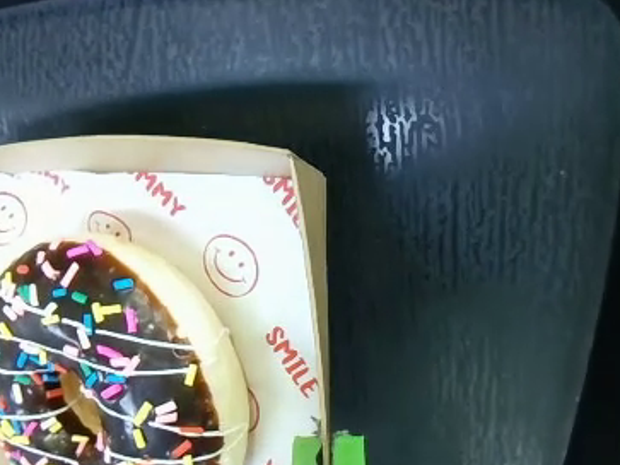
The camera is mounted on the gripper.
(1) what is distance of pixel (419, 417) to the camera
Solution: 19.8 cm.
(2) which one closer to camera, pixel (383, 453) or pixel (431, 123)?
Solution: Pixel (431, 123).
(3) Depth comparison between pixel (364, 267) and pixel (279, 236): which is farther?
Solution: Pixel (364, 267).
